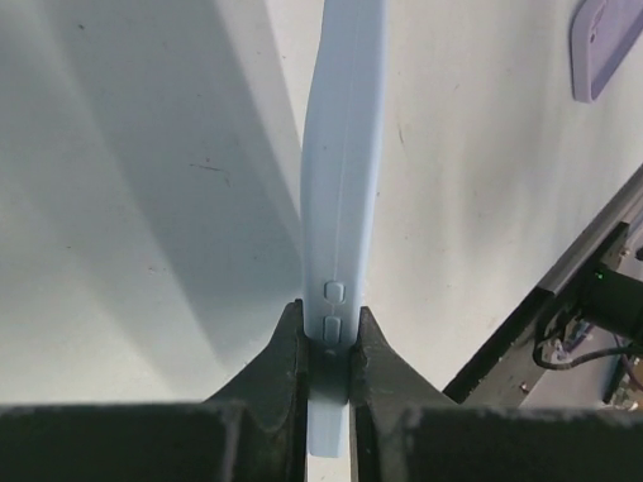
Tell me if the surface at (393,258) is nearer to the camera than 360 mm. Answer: Yes.
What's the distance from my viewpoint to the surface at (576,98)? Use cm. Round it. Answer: 36 cm.
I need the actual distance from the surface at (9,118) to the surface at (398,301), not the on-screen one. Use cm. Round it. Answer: 21 cm.
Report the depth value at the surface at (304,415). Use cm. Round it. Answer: 7 cm.
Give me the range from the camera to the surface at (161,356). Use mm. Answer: 180 mm.
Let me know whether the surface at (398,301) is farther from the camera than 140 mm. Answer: Yes.
